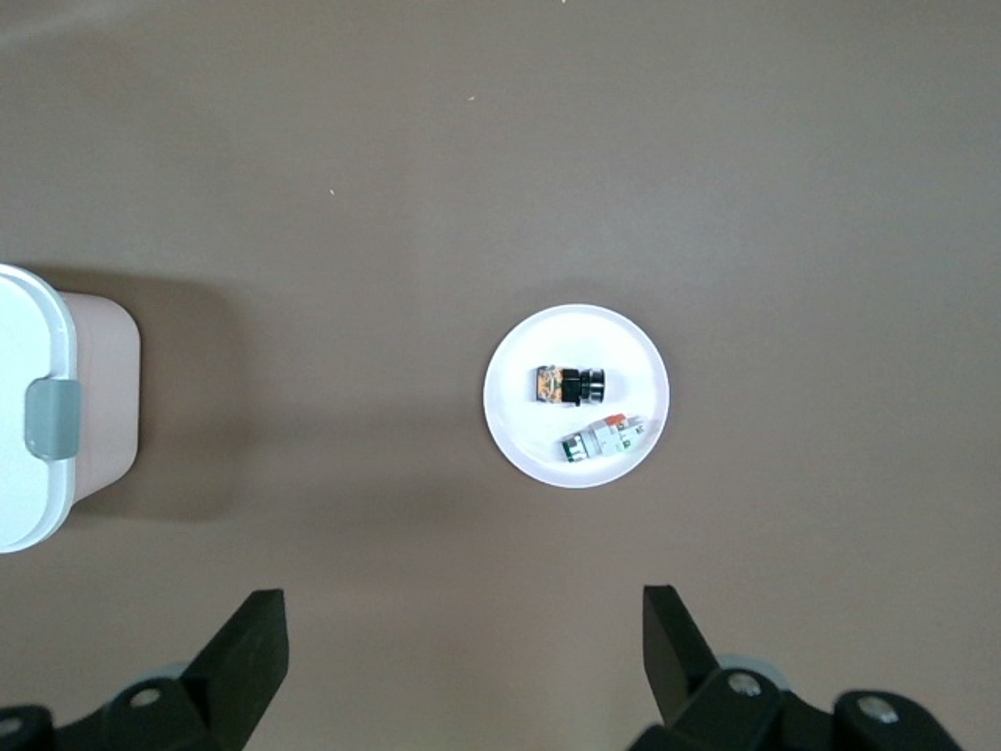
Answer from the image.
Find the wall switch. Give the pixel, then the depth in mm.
I don't see any wall switch in this image.

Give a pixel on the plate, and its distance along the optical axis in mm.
(516, 409), 621 mm

